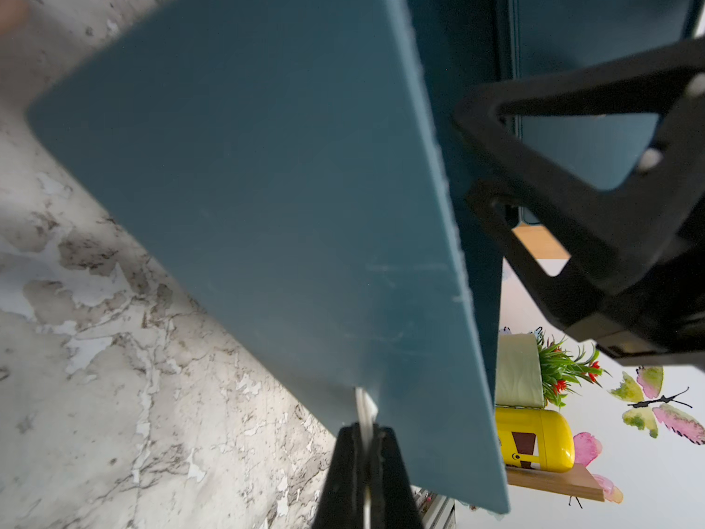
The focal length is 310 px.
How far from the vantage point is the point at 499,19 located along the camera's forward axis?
0.488 feet

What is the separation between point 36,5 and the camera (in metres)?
0.11

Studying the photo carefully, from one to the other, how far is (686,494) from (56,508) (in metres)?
0.76

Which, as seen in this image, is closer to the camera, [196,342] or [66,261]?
[66,261]

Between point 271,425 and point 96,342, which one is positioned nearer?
point 96,342

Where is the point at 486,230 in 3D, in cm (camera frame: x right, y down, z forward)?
(6.3, -1.5, 14.5)

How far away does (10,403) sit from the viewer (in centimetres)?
9.8

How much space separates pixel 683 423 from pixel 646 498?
12.9cm

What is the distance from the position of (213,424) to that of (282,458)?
2.43 inches

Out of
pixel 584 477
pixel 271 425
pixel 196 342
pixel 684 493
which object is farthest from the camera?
pixel 684 493

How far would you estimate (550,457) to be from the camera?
1.314 ft

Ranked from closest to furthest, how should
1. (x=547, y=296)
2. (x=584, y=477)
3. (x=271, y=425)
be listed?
(x=547, y=296) → (x=271, y=425) → (x=584, y=477)

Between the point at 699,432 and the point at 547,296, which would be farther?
the point at 699,432

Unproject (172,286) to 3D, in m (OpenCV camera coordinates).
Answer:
(-0.082, 0.010, 0.146)

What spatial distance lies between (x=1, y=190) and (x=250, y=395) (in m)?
0.13

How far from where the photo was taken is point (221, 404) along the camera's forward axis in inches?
6.45

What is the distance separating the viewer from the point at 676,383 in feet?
1.65

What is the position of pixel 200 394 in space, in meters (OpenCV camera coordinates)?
(-0.073, 0.059, 0.154)

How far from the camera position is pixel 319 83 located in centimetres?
3.9

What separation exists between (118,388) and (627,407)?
0.71 meters

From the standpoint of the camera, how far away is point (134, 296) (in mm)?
132

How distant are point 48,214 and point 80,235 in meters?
0.01

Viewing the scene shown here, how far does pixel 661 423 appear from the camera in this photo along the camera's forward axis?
0.50 meters
